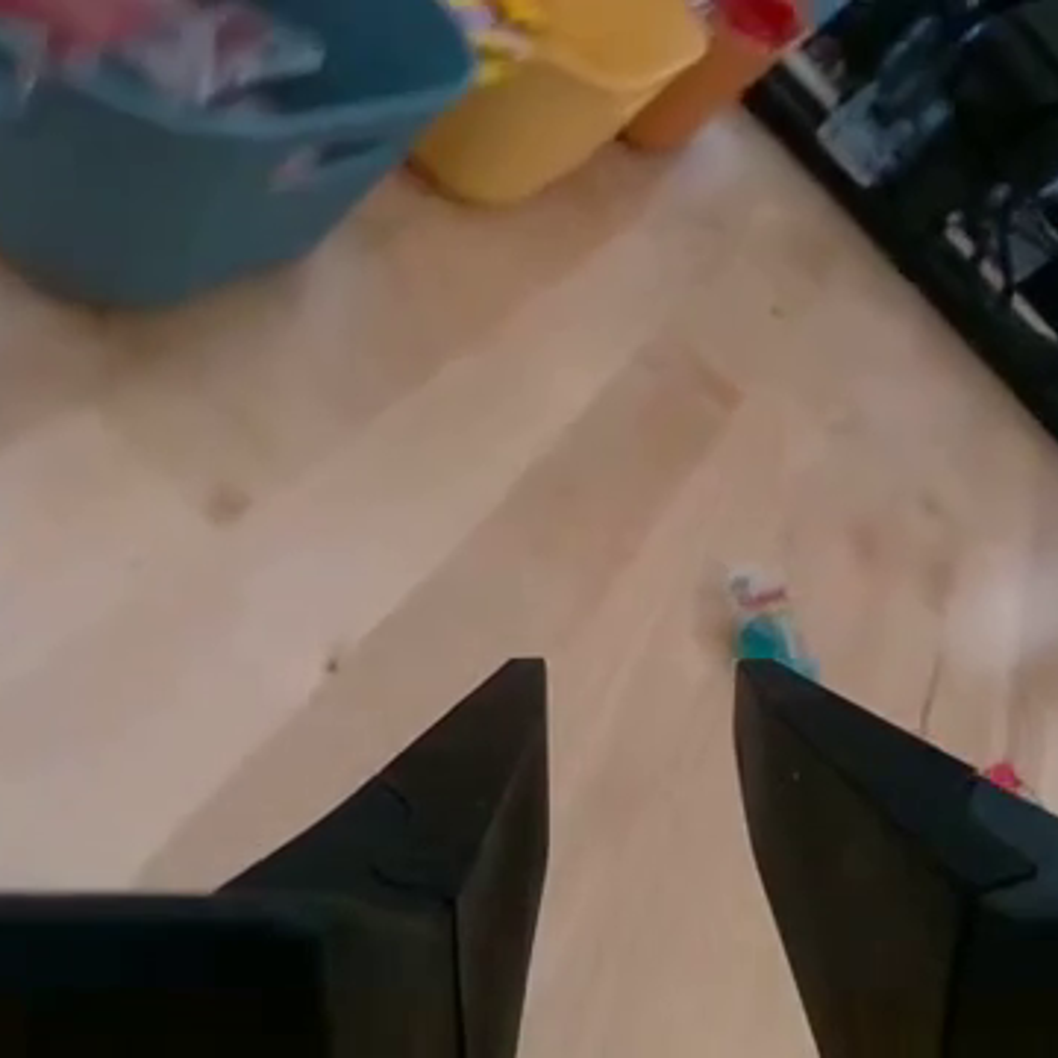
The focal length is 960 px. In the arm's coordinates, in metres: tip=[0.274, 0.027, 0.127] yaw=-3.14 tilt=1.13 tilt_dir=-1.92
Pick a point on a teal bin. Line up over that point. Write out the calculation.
Teal bin: pixel (142, 195)
Where the gripper would land: (215, 958)
Gap right in the image ≈ -0.071 m
Gap up in the image ≈ 0.143 m
Image right, in the arm's axes = (cos(yaw), sin(yaw)) = (cos(-3.14), sin(-3.14)) = (-1.000, -0.002)
Image up, in the arm's axes = (-sin(yaw), cos(yaw)) = (0.002, -1.000)
Move = gap right × image right + gap up × image up = -0.071 × (-1.000, -0.002) + 0.143 × (0.002, -1.000) = (0.071, -0.143) m
Goal = tip + move = (0.274, 0.027) + (0.071, -0.143) = (0.345, -0.116) m
Length of the move = √(0.071² + (-0.143)²) = 0.160 m
Lined up to begin with (within 0.02 m)? 0.160 ≥ 0.02, so no
